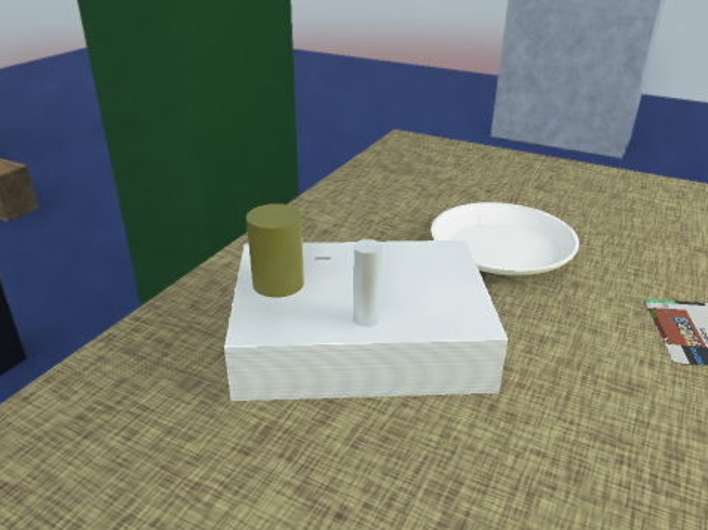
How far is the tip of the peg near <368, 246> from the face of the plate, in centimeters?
5.6
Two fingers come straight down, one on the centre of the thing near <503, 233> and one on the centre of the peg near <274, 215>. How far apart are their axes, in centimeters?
23.9
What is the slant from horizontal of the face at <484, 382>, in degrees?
90
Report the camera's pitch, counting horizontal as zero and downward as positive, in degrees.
31
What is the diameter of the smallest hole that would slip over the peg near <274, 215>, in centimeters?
3.8
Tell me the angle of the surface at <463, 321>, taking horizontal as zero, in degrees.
0
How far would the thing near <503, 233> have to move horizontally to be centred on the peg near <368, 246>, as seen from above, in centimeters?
22.3
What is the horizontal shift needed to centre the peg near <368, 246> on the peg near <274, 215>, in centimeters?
7.8
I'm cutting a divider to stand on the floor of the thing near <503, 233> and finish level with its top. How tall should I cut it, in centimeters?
1.4
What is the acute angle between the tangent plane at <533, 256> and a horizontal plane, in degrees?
0
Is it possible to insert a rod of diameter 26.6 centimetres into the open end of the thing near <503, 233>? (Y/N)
N
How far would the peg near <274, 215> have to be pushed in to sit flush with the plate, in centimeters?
5.5
